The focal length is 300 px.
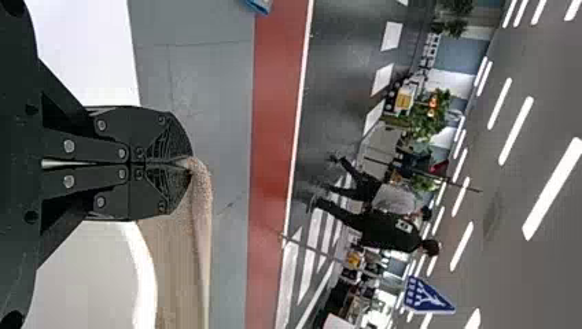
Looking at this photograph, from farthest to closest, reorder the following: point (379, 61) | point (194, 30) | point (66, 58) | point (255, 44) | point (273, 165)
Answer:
point (379, 61) → point (273, 165) → point (255, 44) → point (194, 30) → point (66, 58)

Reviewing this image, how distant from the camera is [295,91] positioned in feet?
9.763

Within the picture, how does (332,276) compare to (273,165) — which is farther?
(332,276)

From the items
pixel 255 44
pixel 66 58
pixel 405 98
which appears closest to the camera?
pixel 66 58

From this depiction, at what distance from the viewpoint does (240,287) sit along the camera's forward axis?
3119 millimetres

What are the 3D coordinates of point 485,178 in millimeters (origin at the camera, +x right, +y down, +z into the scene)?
(4250, 342, 6462)

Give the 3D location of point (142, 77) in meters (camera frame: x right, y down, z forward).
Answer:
(-0.706, -0.407, 1.398)

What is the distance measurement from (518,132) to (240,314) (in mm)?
5423

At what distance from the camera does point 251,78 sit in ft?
7.291

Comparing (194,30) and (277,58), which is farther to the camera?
(277,58)

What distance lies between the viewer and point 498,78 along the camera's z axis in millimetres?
8351

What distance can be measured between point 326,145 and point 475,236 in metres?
3.785

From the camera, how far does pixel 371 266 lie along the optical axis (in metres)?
9.896

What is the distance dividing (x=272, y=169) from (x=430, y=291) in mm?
2128

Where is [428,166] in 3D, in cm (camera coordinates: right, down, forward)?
(309.9, 7.3, 666.9)

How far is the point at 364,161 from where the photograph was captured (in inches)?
283.87

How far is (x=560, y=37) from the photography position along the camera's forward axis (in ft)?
15.358

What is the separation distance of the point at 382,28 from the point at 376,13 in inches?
28.80

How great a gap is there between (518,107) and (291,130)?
5.100m

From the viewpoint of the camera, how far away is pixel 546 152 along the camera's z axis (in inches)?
149.72

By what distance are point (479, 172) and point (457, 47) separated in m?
8.078

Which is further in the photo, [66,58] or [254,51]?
[254,51]

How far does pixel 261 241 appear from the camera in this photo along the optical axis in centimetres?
327.8
